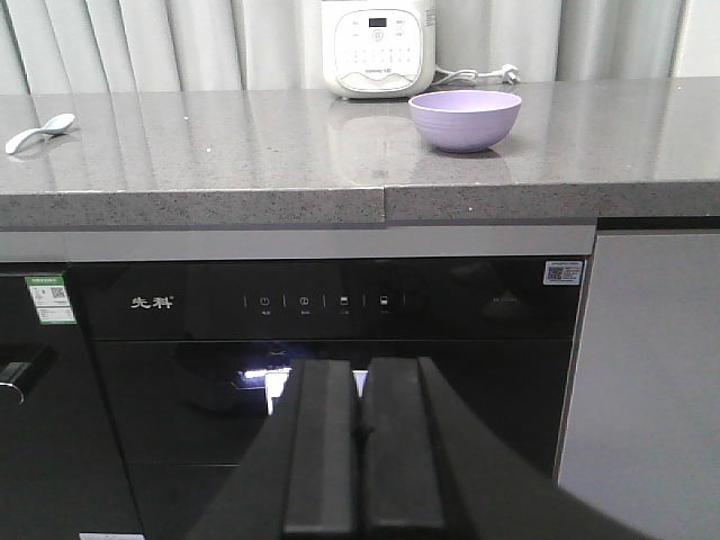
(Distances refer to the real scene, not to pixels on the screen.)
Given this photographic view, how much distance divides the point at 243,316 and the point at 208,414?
16.4 centimetres

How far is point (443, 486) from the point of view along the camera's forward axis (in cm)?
7.6

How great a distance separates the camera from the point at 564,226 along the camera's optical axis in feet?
1.98

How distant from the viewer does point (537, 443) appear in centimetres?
73.2

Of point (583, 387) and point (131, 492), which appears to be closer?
point (583, 387)

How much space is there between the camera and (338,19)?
94.9 centimetres

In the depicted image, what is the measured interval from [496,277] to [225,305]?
12.69 inches

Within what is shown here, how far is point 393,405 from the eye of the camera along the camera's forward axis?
0.10m

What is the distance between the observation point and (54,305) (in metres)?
0.67

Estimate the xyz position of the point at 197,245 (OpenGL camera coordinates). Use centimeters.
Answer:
(-18.6, 0.6, -63.5)

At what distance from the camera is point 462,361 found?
0.69 meters

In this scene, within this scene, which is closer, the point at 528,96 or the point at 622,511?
the point at 622,511

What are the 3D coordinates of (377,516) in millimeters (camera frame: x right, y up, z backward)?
(2, -35, -73)

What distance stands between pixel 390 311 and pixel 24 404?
0.50 metres

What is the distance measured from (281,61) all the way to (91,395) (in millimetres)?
751

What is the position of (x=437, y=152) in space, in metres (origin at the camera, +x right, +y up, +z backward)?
(0.094, 0.123, -0.690)

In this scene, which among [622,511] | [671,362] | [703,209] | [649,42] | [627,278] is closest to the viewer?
[703,209]

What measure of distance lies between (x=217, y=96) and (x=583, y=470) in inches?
36.35

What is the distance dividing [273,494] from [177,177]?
61.1 centimetres

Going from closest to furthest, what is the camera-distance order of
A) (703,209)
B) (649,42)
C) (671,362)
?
(703,209)
(671,362)
(649,42)

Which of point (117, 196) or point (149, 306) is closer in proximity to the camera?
point (117, 196)

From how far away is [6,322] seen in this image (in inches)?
26.87

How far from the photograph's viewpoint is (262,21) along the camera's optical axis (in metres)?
1.13
